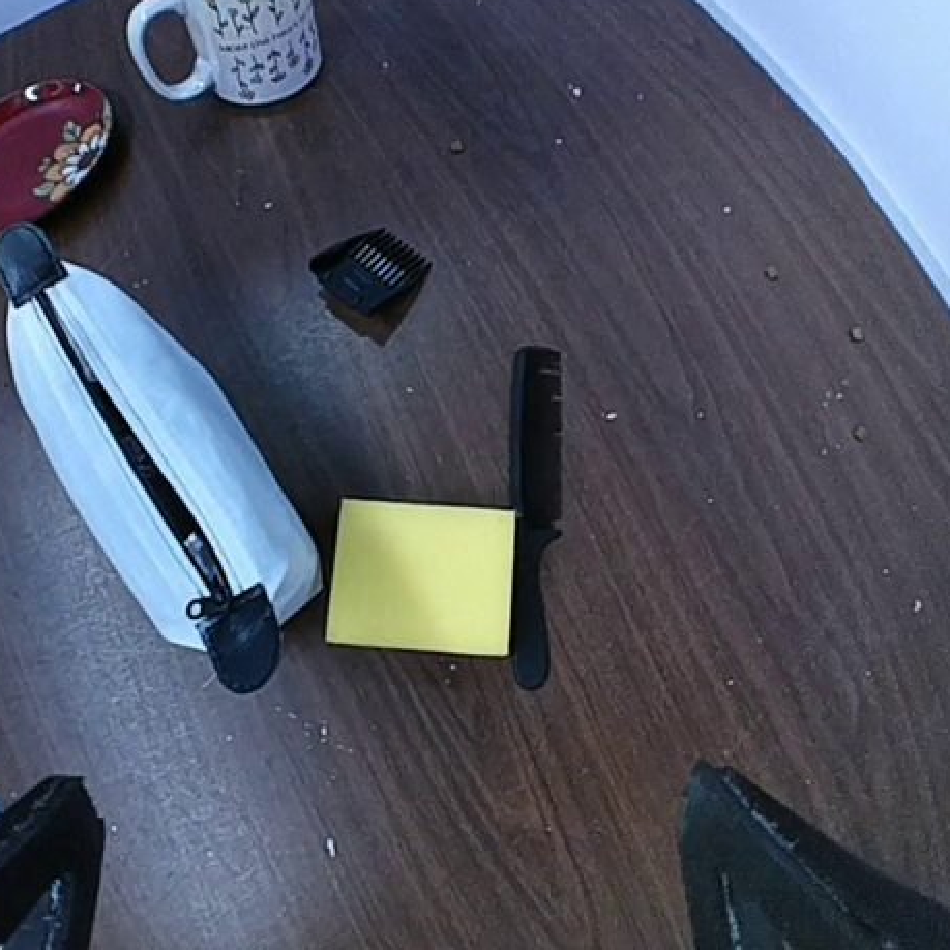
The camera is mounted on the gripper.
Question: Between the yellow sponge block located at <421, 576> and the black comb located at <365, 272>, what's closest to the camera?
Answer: the yellow sponge block

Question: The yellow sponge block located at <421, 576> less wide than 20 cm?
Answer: yes

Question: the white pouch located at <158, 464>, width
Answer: around 8.3 cm

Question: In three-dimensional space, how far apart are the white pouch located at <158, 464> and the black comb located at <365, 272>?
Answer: around 18.4 cm

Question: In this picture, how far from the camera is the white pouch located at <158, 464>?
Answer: around 28.3 cm

